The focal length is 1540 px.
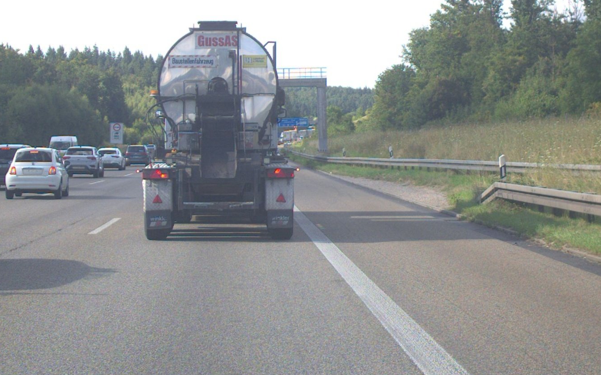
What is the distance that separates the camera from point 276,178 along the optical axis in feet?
92.7

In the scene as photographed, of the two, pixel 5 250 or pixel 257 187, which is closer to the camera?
pixel 5 250

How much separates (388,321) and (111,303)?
10.0 feet

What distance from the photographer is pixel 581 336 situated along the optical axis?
12.5 meters

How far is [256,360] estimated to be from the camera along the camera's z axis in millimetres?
10887

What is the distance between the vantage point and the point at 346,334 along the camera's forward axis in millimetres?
12625

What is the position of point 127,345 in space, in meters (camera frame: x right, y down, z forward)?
(-1.32, 1.20, 11.71)

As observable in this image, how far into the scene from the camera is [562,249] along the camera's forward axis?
2301 centimetres

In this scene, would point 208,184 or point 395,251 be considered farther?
point 208,184

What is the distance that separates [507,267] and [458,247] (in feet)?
12.4

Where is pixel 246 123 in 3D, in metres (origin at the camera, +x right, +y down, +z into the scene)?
(-0.87, -1.03, 24.78)

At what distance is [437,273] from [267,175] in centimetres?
625

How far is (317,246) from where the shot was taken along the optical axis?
23382 mm

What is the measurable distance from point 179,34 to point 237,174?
2547 mm

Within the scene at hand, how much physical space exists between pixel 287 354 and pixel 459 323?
2.55 m

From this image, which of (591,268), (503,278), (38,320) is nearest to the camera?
(38,320)

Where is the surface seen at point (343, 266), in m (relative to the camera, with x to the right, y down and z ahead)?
(0.54, 0.99, 19.35)

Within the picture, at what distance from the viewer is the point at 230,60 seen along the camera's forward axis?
81.6ft

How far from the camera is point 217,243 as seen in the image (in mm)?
23977

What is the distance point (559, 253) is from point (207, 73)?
6602 mm

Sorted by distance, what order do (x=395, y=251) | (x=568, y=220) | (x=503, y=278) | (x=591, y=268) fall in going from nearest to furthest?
(x=503, y=278), (x=591, y=268), (x=395, y=251), (x=568, y=220)

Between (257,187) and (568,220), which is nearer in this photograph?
(257,187)

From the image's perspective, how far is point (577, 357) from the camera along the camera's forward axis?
11214 millimetres
